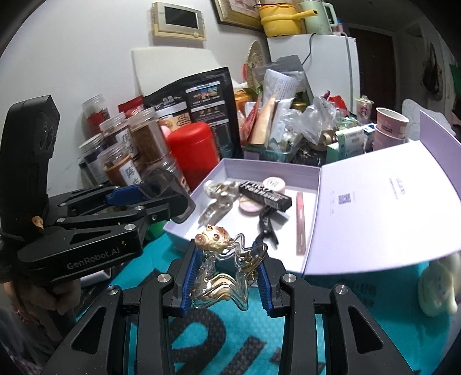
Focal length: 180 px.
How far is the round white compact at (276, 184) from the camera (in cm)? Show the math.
True span ≈ 4.7 cm
Opposite edges: (263, 181), (285, 186)
Apparent span = √((285 - 263)² + (186 - 181)²) = 23 px
Depth = focal length · true span / apparent span = 180 · 4.7 / 23 = 36.8 cm
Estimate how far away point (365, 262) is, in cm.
12.8
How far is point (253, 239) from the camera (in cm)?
29.2
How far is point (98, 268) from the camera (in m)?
0.072
